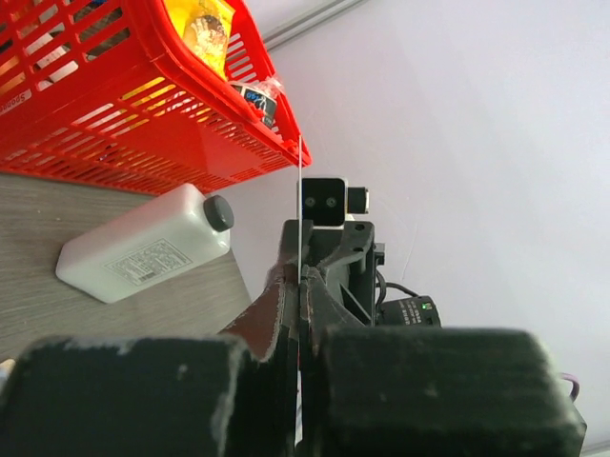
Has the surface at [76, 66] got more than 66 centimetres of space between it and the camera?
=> No.
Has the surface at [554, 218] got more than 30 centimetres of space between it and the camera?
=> Yes.
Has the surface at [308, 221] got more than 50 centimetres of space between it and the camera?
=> No.
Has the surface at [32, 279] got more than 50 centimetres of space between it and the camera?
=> No.
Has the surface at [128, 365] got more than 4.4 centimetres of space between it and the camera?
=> No.
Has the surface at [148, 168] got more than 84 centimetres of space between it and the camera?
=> No.
